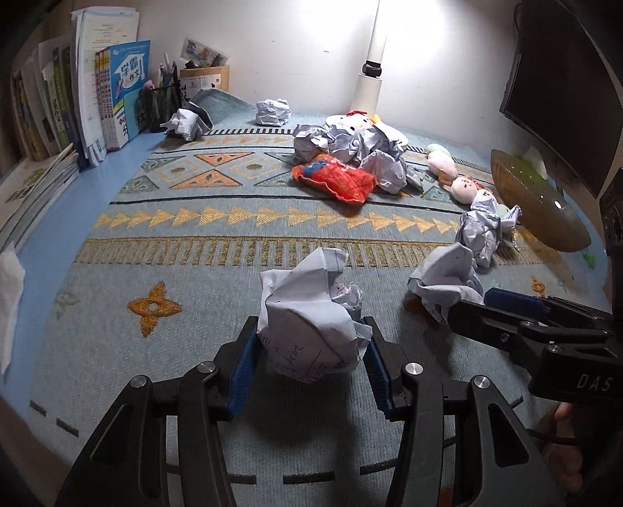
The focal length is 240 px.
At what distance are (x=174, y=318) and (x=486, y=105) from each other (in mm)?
735

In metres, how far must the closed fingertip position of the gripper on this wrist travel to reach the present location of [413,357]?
0.073

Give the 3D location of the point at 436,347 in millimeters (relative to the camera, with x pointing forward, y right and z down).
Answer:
(139, 87, 59)

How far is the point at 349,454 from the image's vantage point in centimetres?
9.4

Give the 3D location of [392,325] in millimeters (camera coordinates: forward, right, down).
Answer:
(149, 56, 43)

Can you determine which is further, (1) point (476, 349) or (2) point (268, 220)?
(2) point (268, 220)

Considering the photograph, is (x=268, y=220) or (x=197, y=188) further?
(x=197, y=188)

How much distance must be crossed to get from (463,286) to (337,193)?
14.7 cm

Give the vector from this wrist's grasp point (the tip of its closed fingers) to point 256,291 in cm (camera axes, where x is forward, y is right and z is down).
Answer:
(2.4, -3.5, -1.4)

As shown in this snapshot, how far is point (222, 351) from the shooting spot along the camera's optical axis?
8.4 centimetres

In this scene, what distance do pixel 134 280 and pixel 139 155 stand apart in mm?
259

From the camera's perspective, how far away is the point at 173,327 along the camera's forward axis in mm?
128

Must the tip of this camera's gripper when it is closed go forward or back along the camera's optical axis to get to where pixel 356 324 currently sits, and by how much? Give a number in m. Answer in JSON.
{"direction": "back", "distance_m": 0.037}

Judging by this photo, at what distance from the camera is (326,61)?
13.67 inches

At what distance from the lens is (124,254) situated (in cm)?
15.8

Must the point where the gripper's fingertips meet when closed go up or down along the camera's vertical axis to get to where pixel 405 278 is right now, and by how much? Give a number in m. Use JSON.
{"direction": "up", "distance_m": 0.021}

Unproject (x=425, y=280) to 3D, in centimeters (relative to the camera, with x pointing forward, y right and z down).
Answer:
(13.2, 7.0, 1.2)

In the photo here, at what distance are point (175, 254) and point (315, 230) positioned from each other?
0.382 ft

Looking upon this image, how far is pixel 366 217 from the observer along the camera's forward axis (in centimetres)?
22.1

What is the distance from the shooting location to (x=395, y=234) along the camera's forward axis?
0.690 feet

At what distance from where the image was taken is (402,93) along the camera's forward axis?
1.296 feet

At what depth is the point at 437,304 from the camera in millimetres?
128

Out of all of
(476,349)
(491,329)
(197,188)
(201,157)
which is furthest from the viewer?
(201,157)

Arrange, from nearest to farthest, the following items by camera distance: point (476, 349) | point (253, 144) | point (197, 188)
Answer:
point (476, 349) < point (197, 188) < point (253, 144)

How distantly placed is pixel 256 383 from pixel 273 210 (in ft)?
0.485

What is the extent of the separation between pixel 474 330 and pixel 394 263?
0.098 meters
